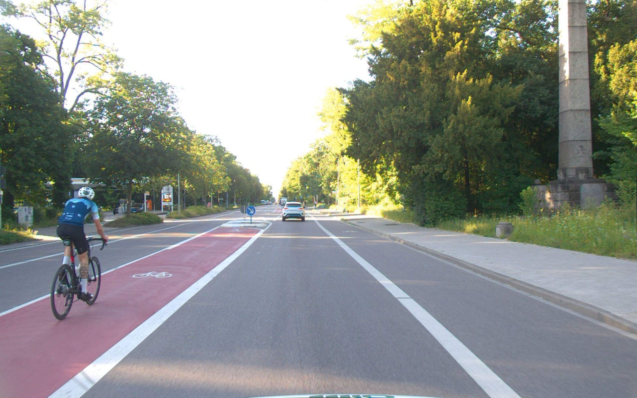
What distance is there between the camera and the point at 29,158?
3593 cm

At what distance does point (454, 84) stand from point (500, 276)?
15.0m

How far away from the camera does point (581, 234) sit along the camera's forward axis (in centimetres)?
1544

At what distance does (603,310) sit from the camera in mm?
7251

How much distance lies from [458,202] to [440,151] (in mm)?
4924

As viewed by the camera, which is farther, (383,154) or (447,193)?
(383,154)

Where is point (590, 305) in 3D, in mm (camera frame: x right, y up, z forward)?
(3779, -1480, 7581)

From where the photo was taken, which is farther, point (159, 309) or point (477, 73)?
point (477, 73)

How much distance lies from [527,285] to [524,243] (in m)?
7.93

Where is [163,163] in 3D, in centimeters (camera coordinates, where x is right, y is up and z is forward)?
(-1230, 234, 4103)

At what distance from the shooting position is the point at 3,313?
7242 mm

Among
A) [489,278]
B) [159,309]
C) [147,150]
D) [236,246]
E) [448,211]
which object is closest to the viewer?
[159,309]

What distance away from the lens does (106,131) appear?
134ft

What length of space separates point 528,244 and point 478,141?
8654 mm

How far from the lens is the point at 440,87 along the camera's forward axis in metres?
26.2

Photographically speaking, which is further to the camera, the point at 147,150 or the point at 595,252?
the point at 147,150

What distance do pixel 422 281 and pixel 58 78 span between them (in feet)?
143

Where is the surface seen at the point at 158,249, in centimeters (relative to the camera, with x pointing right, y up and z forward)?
(-538, -166, 1743)

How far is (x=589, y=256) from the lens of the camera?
1304cm

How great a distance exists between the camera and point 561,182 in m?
24.0

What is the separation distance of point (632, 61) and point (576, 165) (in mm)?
4928

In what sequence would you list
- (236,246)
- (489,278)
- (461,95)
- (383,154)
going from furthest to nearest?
(383,154)
(461,95)
(236,246)
(489,278)

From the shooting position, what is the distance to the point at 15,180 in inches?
1416
